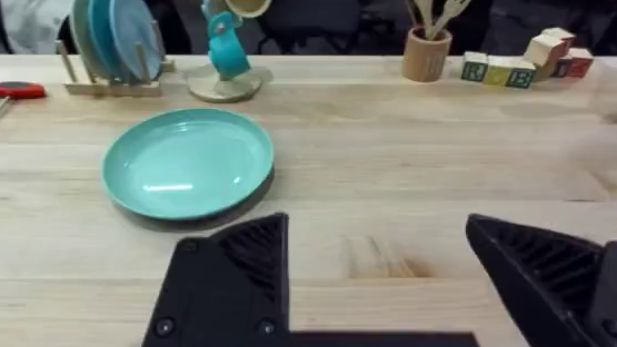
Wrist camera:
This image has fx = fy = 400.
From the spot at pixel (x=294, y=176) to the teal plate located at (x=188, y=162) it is 5in.
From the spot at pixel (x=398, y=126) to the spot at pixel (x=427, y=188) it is 4in.
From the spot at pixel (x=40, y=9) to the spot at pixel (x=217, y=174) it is 39in.
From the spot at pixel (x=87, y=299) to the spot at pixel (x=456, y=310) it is 12in.
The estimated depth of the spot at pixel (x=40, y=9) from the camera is 42in.
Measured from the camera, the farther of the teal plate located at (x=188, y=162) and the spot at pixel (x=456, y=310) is the teal plate located at (x=188, y=162).
